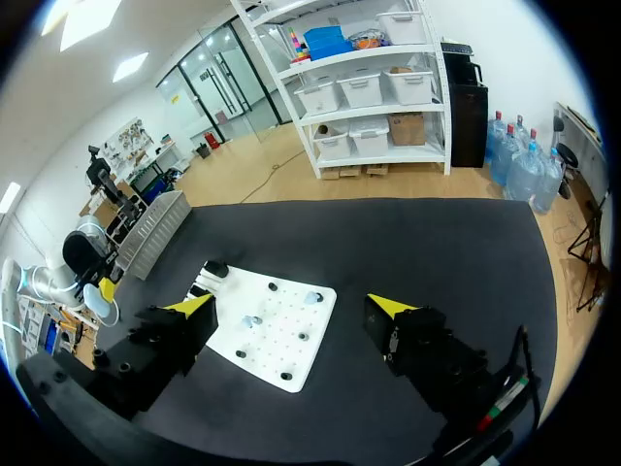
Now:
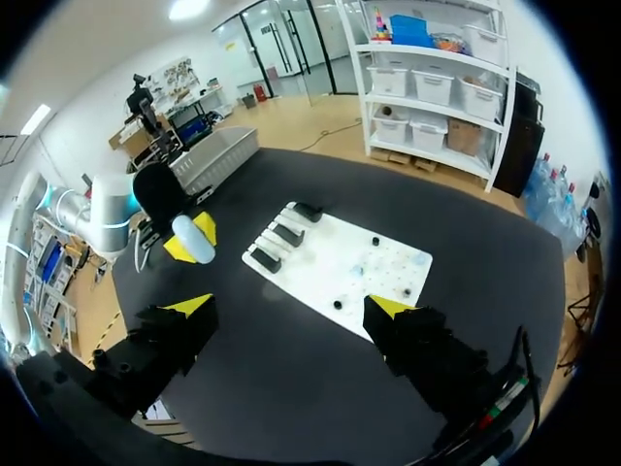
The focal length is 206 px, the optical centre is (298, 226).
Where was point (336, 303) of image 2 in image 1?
[238, 352]
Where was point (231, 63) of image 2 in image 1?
[179, 116]
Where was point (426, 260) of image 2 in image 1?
[327, 296]
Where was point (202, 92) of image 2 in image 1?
[157, 151]
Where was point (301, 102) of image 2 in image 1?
[250, 141]
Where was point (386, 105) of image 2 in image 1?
[322, 123]
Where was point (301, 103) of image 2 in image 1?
[251, 142]
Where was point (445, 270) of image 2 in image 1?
[353, 301]
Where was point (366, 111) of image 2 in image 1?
[305, 135]
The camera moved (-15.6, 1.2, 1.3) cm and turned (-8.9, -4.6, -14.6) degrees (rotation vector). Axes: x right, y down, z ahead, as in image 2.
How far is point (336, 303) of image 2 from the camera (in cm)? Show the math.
Same point in image 1: (238, 352)
Lens distortion: too large to triangulate
Depth by eye ~ 26.5 cm
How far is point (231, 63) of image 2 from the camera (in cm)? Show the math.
Same point in image 1: (179, 116)
Lens distortion: too large to triangulate
Depth by eye ~ 336.1 cm
